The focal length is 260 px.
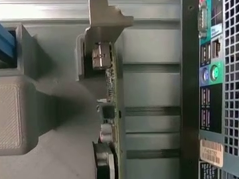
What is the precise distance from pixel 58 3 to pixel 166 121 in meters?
0.146

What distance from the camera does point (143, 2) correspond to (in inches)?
9.85

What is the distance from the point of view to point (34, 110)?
0.324ft

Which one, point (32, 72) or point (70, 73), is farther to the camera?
point (70, 73)

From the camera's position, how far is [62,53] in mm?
236

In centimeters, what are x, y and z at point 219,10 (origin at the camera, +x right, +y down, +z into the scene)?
(7.2, -5.7, 20.2)

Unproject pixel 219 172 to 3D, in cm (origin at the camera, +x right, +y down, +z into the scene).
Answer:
(8.7, 7.3, 22.8)

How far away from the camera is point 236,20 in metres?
0.182

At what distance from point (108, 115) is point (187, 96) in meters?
0.094

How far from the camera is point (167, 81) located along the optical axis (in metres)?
0.247

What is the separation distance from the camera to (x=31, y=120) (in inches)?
3.75

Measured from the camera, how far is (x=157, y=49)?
248 millimetres

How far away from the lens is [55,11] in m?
0.240

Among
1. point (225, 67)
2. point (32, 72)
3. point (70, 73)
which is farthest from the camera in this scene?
point (70, 73)

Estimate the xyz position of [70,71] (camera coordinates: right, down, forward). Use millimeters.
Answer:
(-44, -16, 235)

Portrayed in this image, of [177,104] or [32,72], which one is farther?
[177,104]

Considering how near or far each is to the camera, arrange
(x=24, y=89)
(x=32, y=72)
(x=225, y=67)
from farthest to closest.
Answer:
(x=32, y=72)
(x=225, y=67)
(x=24, y=89)

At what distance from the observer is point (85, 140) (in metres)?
0.231

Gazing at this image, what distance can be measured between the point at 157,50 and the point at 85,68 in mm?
72

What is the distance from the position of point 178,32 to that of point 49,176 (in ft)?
0.578

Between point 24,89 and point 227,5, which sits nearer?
point 24,89

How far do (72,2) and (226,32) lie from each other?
0.133 metres

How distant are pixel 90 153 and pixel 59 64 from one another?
8.5 cm
